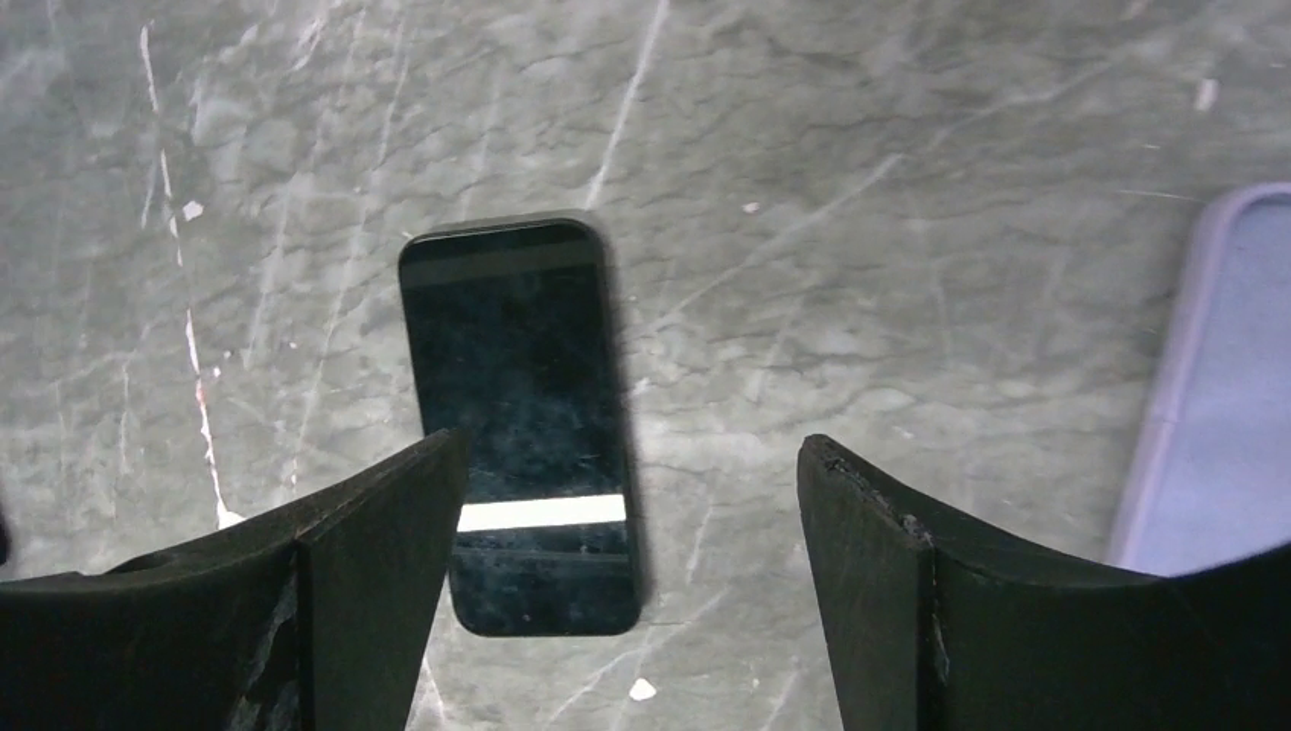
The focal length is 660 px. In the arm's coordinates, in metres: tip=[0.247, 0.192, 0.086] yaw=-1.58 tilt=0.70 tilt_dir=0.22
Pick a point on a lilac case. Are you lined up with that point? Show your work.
Lilac case: pixel (1203, 517)
Going straight down, the gripper lands at: (685, 376)
Gap right in the picture ≈ 0.164 m
Gap up in the picture ≈ -0.040 m
Picture right, in the arm's axes = (cos(yaw), sin(yaw)) = (cos(-1.58), sin(-1.58)) = (-0.009, -1.000)
Picture up, in the arm's axes = (-sin(yaw), cos(yaw)) = (1.000, -0.009)
Move = gap right · picture right + gap up · picture up = 0.164 · (-0.009, -1.000) + (-0.040) · (1.000, -0.009) = (-0.041, -0.164) m
New position = tip + move = (0.247, 0.192) + (-0.041, -0.164) = (0.206, 0.028) m
Length of the move = √((-0.041)² + (-0.164)²) = 0.169 m
Lined up (within 0.02 m)? 0.169 ≥ 0.02, so no
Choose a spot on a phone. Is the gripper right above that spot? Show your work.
Phone: pixel (504, 288)
Going straight down, the gripper lands at: (685, 376)
Gap right in the picture ≈ -0.058 m
Gap up in the picture ≈ 0.029 m
Picture right, in the arm's axes = (cos(yaw), sin(yaw)) = (cos(-1.58), sin(-1.58)) = (-0.009, -1.000)
Picture up, in the arm's axes = (-sin(yaw), cos(yaw)) = (1.000, -0.009)
Move = gap right · picture right + gap up · picture up = -0.058 · (-0.009, -1.000) + 0.029 · (1.000, -0.009) = (0.030, 0.058) m
New position = tip + move = (0.247, 0.192) + (0.030, 0.058) = (0.277, 0.250) m
Length of the move = √(0.030² + 0.058²) = 0.065 m
Lined up (within 0.02 m)? 0.065 ≥ 0.02, so no
